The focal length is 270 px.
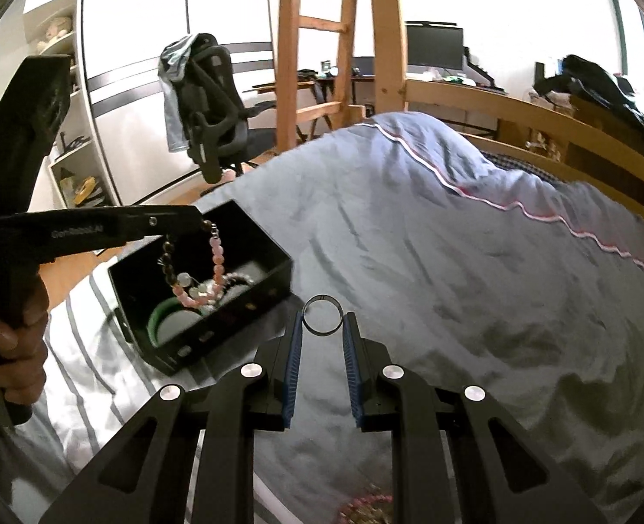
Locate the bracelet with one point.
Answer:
[216, 258]

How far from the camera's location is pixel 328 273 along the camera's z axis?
0.310 metres

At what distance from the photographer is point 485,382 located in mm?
187

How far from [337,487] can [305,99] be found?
2.505 metres

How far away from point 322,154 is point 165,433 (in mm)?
444

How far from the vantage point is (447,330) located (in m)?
0.241

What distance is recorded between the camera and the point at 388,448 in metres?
0.167

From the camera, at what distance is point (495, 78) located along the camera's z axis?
1187 mm

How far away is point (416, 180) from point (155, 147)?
195.4cm

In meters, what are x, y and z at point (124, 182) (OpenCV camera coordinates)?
(-1.426, -0.562, 1.489)

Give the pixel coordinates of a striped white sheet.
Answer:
(85, 366)

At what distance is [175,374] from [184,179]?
206.2 centimetres

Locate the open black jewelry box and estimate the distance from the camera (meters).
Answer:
(254,297), 0.251 meters

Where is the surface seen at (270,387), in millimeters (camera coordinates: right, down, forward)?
(-16, 39, 76)

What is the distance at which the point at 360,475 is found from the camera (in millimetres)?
152

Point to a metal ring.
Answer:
[322,320]

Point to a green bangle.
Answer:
[161,318]

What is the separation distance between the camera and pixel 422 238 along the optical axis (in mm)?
334

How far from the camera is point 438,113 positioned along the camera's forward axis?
1598mm

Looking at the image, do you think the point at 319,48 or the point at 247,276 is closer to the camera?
the point at 247,276

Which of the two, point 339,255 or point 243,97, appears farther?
point 243,97

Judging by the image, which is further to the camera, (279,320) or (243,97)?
(243,97)
